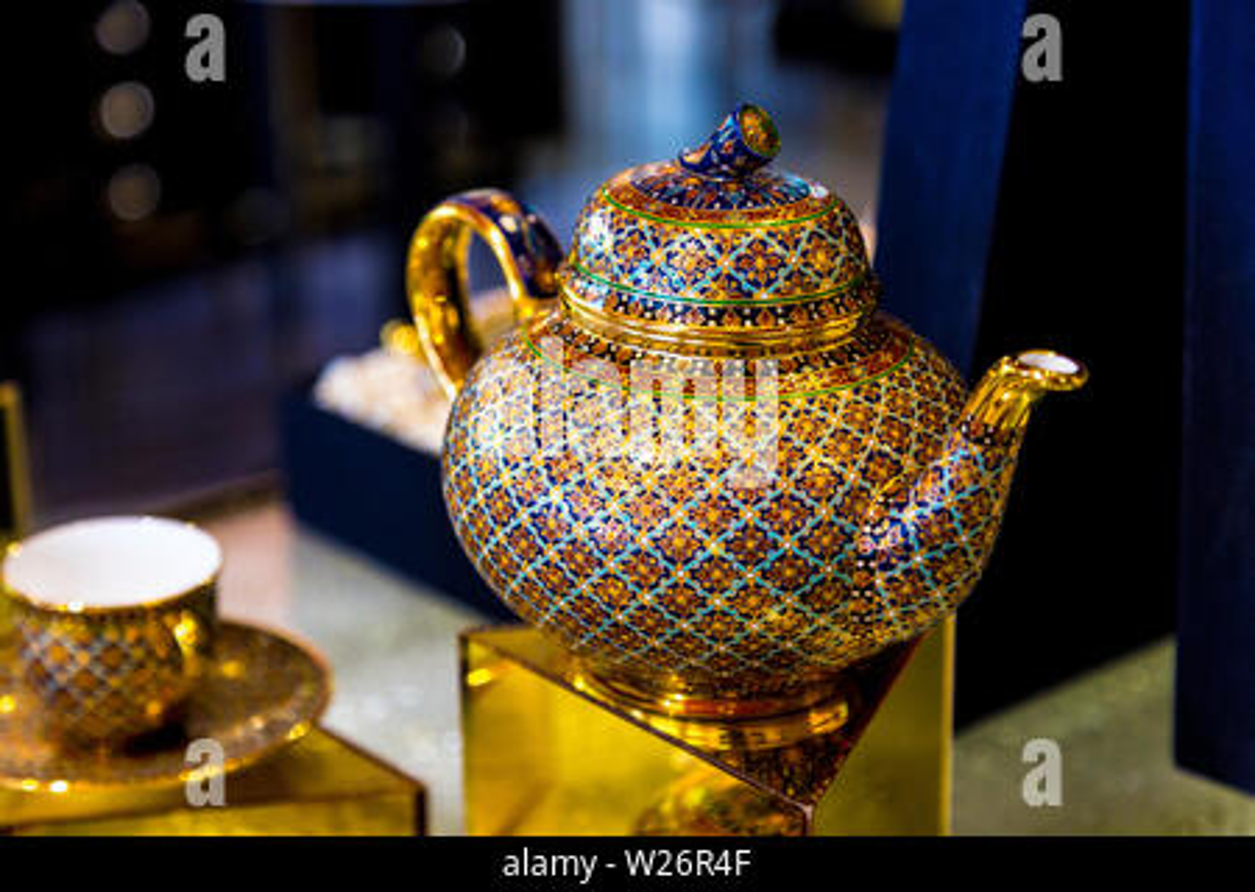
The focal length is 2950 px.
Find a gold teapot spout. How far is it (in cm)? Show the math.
Pixel: (955, 497)
Edge pixels: (891, 636), (1047, 352)
Size in pixels = sqrt((1047 - 891)^2 + (636 - 352)^2) = 324 px
Actual size: about 9.9 cm
Depth = focal length * actual size / size in pixels = 2950 * 9.9 / 324 = 90.1 cm
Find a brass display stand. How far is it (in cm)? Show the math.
Pixel: (701, 762)
Edge pixels: (467, 745), (946, 756)
Size in pixels = sqrt((946 - 467)^2 + (756 - 745)^2) = 479 px
Actual size: about 16.3 cm
Depth = focal length * actual size / size in pixels = 2950 * 16.3 / 479 = 100.4 cm
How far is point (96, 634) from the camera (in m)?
0.994
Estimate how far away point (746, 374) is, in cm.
89.0
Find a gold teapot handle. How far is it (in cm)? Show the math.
Pixel: (450, 277)
Edge pixels: (428, 360), (517, 202)
Size in pixels = sqrt((517 - 428)^2 + (360 - 202)^2) = 181 px
Actual size: about 6.3 cm
Depth = focal length * actual size / size in pixels = 2950 * 6.3 / 181 = 102.7 cm
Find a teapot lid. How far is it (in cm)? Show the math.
Pixel: (720, 246)
Edge pixels: (573, 243), (865, 249)
Size in pixels = sqrt((865 - 573)^2 + (249 - 243)^2) = 292 px
Actual size: about 9.0 cm
Depth = focal length * actual size / size in pixels = 2950 * 9.0 / 292 = 90.9 cm
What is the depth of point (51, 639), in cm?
99.8
